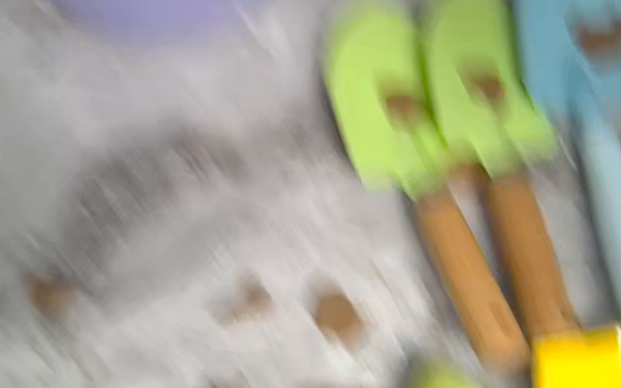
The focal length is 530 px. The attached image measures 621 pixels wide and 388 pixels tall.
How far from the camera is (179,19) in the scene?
0.946ft

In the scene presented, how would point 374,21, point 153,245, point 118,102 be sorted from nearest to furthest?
point 153,245 < point 118,102 < point 374,21

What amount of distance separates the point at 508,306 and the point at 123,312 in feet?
0.621

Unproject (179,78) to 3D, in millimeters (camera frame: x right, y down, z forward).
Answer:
(-77, -61, 306)

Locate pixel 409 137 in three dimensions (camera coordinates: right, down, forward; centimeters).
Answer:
(5.0, -2.7, 30.8)

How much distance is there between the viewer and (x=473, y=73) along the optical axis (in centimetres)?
32.2

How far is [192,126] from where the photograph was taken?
299 mm

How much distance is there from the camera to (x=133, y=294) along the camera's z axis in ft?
0.878

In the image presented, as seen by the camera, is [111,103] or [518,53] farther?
[518,53]

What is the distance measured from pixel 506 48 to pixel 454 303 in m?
0.142

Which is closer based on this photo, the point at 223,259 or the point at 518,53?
the point at 223,259

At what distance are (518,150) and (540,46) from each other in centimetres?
5.5

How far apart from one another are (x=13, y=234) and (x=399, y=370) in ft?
0.711

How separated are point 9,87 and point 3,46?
0.025m

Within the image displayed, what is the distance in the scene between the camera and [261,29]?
1.054 ft

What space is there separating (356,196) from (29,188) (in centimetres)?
18.0

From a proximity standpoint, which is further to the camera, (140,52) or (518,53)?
(518,53)

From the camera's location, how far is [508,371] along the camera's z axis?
285mm

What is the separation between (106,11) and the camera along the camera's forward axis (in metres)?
0.272

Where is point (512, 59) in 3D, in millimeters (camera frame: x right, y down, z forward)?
(108, -67, 331)

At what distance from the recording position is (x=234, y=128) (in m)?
0.302

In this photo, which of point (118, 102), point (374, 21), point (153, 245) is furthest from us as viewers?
point (374, 21)

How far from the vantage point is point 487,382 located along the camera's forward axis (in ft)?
0.927
